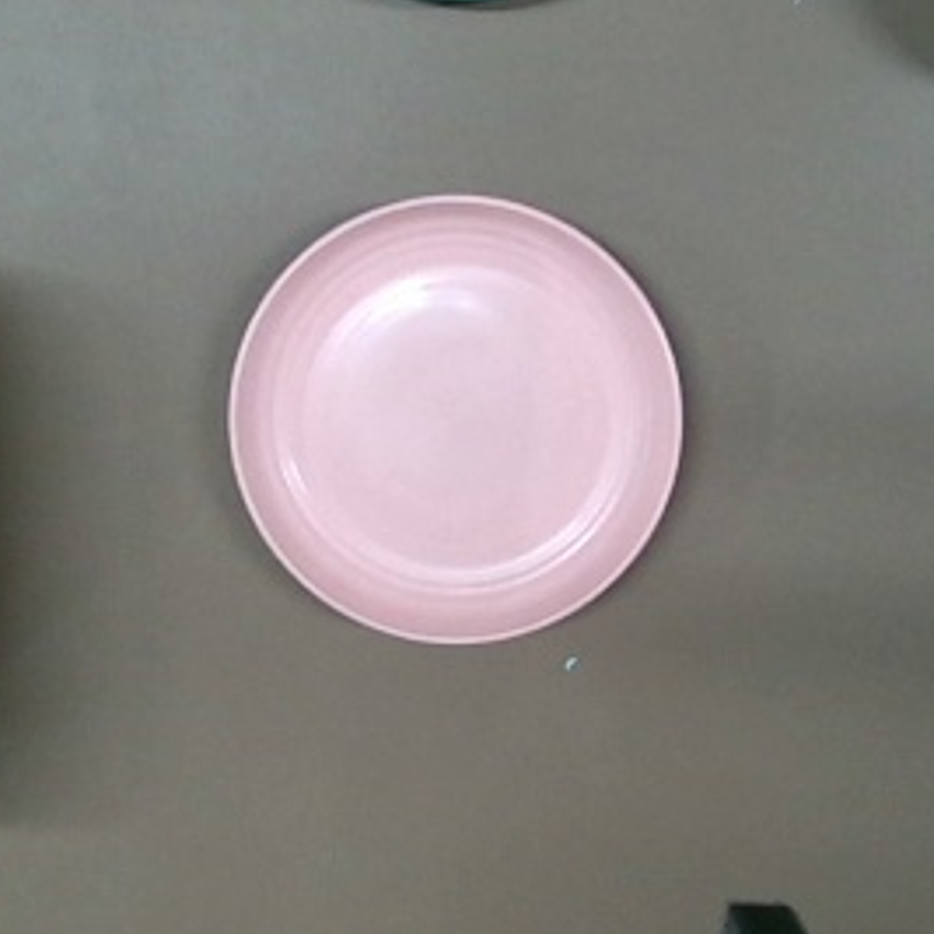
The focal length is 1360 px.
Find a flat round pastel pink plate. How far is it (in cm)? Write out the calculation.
Position in the image: (460, 425)
Endpoints: (229, 419), (683, 419)
Apparent size = 683 - 229 = 454 px
Real size: about 20.3 cm
Depth = focal length * real size / apparent size = 1360 * 20.3 / 454 = 60.8 cm
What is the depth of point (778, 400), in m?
0.608
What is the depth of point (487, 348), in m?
0.609
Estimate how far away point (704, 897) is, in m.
0.652
